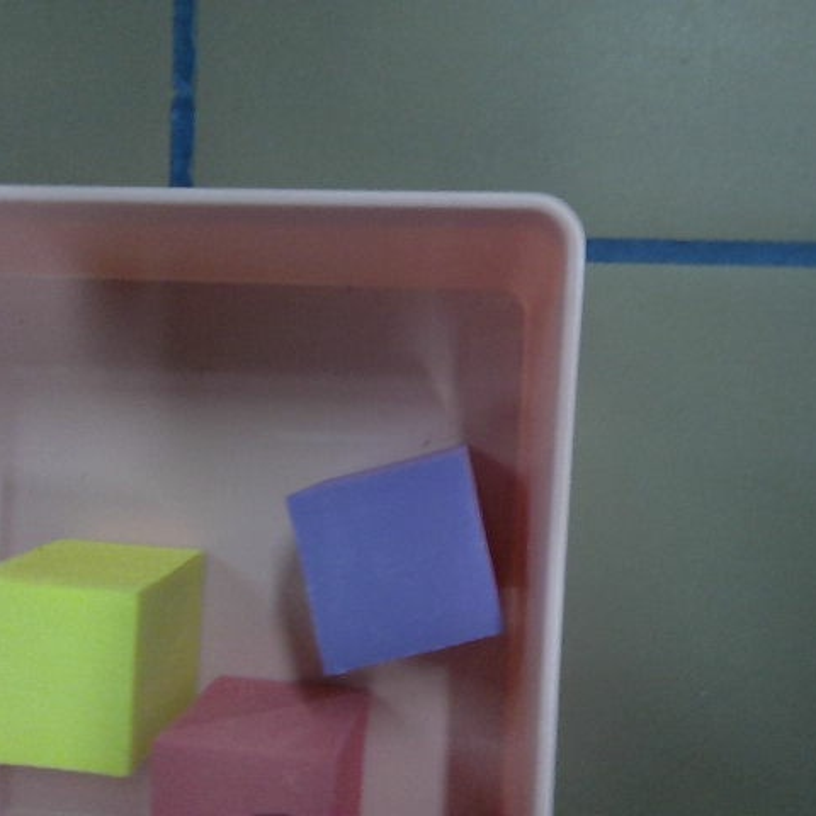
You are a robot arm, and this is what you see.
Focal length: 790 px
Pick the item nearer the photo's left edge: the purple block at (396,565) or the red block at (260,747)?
the red block
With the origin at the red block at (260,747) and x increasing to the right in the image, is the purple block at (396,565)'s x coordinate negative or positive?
positive
